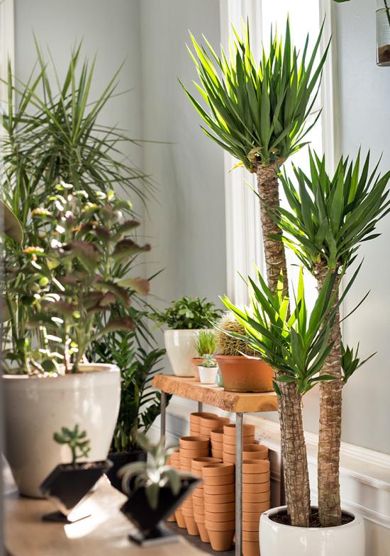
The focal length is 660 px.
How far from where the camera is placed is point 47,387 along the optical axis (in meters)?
0.36

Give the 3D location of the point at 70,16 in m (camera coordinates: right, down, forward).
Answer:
(-0.68, -1.43, 3.64)

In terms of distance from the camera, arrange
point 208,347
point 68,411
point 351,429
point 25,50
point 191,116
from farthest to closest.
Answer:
point 25,50 > point 191,116 > point 208,347 > point 351,429 > point 68,411

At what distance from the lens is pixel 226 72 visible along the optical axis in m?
1.61

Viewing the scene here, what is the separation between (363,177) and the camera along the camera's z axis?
1.52 m

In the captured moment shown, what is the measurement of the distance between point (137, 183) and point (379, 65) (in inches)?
70.2

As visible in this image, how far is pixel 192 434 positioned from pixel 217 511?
0.55 metres

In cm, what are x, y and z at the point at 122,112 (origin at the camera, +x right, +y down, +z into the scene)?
(-38, -87, 348)

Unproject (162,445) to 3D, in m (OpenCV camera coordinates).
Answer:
(-0.02, 0.09, 0.37)

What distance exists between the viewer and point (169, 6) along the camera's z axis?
8.79 feet

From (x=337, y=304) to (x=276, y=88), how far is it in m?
0.53

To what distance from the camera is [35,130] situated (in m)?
3.25

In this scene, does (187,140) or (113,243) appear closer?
(113,243)

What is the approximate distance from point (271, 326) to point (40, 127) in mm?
2175

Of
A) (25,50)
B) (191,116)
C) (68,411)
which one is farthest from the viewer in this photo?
(25,50)

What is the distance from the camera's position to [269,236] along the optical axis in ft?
5.34

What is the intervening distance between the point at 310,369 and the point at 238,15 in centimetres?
168

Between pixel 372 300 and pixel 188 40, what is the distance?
5.30ft

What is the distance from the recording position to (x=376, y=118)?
1.86m

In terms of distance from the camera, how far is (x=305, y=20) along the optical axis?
89.6 inches

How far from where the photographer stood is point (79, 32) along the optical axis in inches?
145

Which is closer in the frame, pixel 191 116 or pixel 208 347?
pixel 208 347

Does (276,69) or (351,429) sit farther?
(351,429)
